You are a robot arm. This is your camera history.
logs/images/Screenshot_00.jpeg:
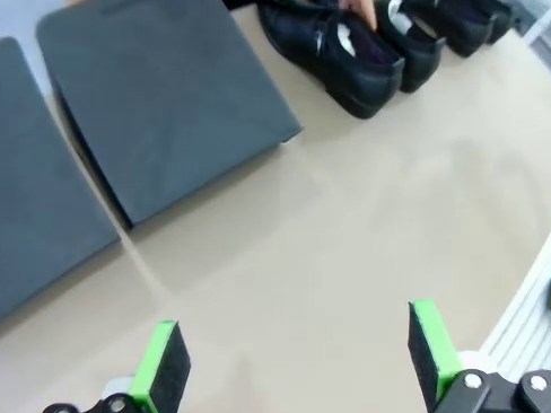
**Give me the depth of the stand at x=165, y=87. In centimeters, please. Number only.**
40.0

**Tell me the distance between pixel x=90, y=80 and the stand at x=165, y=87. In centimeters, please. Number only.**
7.8

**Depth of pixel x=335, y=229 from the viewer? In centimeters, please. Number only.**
48.2

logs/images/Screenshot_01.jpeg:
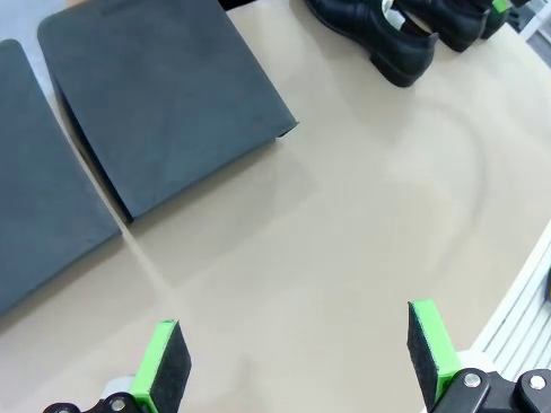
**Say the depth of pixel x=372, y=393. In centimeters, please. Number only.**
41.9

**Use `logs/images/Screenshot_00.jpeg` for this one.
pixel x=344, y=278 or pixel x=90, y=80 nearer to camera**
pixel x=90, y=80

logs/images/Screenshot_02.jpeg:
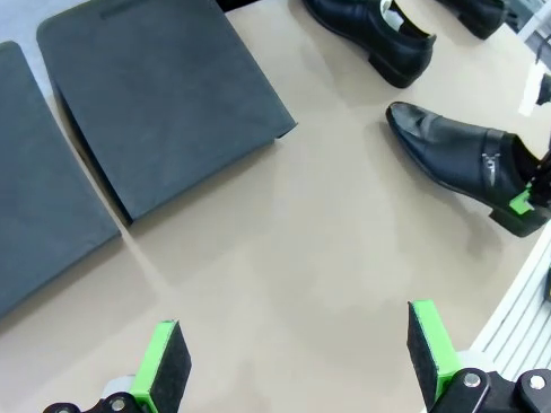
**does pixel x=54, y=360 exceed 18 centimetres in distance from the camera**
yes

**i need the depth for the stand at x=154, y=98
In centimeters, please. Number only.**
40.8

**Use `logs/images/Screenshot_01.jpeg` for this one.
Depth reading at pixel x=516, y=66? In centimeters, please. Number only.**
74.4

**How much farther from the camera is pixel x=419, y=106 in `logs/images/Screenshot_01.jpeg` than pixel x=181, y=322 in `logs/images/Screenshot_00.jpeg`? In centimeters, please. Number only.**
21.0

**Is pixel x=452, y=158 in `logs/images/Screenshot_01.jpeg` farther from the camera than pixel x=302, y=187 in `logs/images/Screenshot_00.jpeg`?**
yes

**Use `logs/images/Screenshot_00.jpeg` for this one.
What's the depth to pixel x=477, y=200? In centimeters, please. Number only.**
55.6

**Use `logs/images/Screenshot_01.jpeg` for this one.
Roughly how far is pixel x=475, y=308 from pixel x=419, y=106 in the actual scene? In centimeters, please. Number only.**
32.1

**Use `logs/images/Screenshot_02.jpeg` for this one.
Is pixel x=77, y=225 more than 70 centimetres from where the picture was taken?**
no

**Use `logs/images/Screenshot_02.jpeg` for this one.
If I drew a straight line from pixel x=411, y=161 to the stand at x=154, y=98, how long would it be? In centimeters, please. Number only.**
36.1

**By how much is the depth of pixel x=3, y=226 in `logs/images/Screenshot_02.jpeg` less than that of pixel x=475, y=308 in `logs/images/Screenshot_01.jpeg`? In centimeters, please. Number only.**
16.4

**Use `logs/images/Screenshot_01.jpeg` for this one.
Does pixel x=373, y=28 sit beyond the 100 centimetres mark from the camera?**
no

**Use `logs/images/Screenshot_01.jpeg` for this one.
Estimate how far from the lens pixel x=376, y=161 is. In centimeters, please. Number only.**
54.5

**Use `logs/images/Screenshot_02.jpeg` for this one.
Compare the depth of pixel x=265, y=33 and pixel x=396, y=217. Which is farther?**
pixel x=265, y=33

